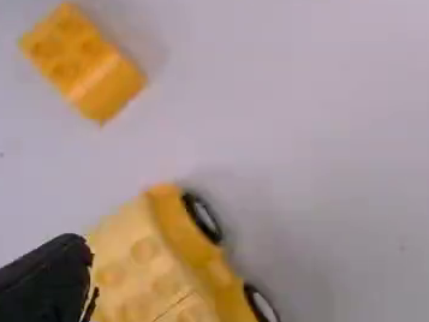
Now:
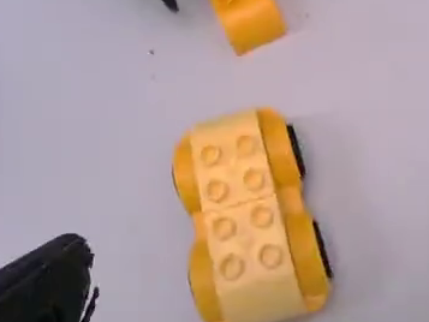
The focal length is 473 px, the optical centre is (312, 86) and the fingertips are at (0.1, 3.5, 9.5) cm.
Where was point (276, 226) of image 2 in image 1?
out of view
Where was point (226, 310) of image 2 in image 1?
out of view
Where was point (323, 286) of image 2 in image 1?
out of view
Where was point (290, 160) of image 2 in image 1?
[198, 236]
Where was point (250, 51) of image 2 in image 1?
[110, 118]
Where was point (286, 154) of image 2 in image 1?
[192, 230]
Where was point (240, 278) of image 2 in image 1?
out of view
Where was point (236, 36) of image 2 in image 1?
[89, 108]
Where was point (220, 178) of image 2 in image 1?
[128, 299]
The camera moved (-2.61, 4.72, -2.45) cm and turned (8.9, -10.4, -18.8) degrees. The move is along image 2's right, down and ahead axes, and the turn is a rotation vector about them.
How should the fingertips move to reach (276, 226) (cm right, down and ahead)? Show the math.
Match in image 1: out of view, so can't triangulate
Estimated depth ≈ 19.4 cm
Right of the camera = (x - centre x) * depth / focal length = (276 - 312) * 19.4 / 473 = -1.5 cm
Down from the camera = (y - centre y) * depth / focal length = (226 - 86) * 19.4 / 473 = 5.7 cm
Offset = (right, down, depth) - fingertips = (-1.5, 5.7, 19.4) - (0.1, 3.5, 9.5) = (-1.6, 2.2, 9.9) cm
Is that point where the fingertips would close? no
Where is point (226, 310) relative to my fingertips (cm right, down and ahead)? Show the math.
Match in image 1: out of view, so can't triangulate
Estimated depth ≈ 18.6 cm
Right of the camera = (x - centre x) * depth / focal length = (226 - 312) * 18.6 / 473 = -3.4 cm
Down from the camera = (y - centre y) * depth / focal length = (310 - 86) * 18.6 / 473 = 8.8 cm
Offset = (right, down, depth) - fingertips = (-3.4, 8.8, 18.6) - (0.1, 3.5, 9.5) = (-3.5, 5.3, 9.1) cm
Is that point where the fingertips would close? no
